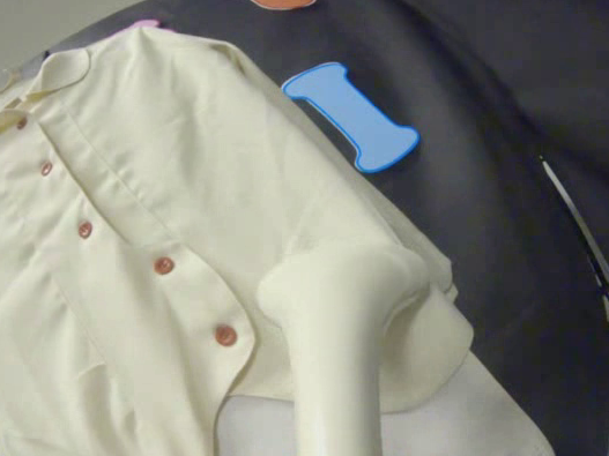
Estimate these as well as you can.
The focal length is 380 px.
Operator: distance camera point <215, 204>
[1] 0.14 m
[2] 0.10 m
[3] 0.28 m
[4] 0.20 m
Robot: [3] 0.28 m
Operator: Checking: how far is point <385, 433> from my camera right now?
[1] 0.43 m
[2] 0.21 m
Robot: [2] 0.21 m
Operator: Give me the depth of point <244, 164>.
[1] 0.18 m
[2] 0.30 m
[3] 0.11 m
[4] 0.49 m
Robot: [2] 0.30 m
Operator: Is point <176, 445> more than 0.14 m from where the picture was taken?
[1] Yes
[2] No
Robot: [1] Yes
Operator: Point <328, 114>: less than 2 m from camera?
[1] No
[2] Yes
Robot: [2] Yes
